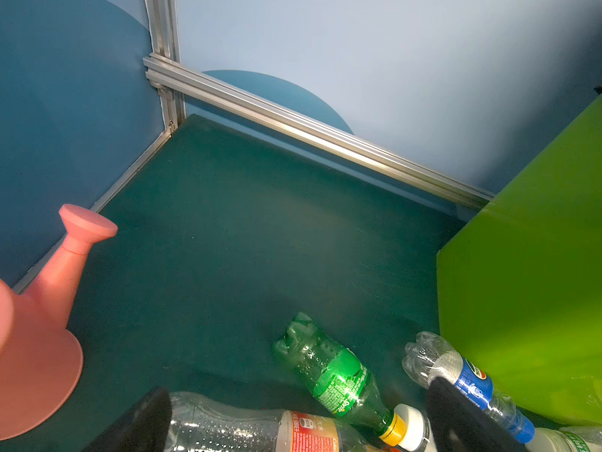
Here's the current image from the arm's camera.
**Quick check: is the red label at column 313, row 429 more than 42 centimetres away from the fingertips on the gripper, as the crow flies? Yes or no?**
no

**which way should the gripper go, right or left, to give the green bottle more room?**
left

